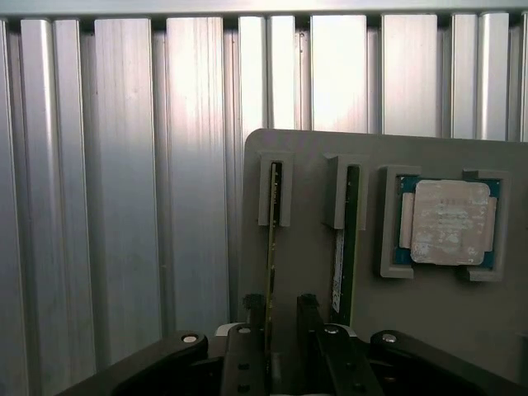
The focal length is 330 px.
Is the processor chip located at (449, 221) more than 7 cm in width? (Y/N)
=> N.
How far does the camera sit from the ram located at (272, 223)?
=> ~15.0 cm.
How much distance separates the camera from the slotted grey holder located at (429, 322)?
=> ~17.8 cm.
